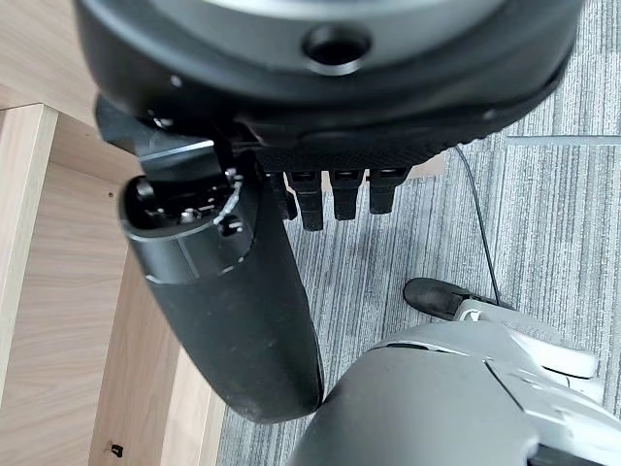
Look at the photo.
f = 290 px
What's the spatial distance between the surface at [52, 52] and the surface at [472, 186]?
The 3D distance between the surface at [52, 52] and the surface at [472, 186] comes to 59.5 cm.
What's the z-distance of the surface at [472, 186] from the camera?
The distance between the lens and the surface at [472, 186] is 54.0 cm.
Tell me the distance between the camera and the surface at [291, 309].
The camera sees the surface at [291, 309] at a depth of 8.0 cm.
How far into the scene is the surface at [457, 449], counting from the camera?
The range from the camera to the surface at [457, 449] is 7.2 cm.
Estimate depth: the surface at [391, 442].
In this image, the depth of the surface at [391, 442] is roughly 7.6 cm.
The surface at [62, 22] or the surface at [542, 255]: which one is farther away from the camera?
Comparing the surface at [62, 22] with the surface at [542, 255], the object at greater depth is the surface at [542, 255].
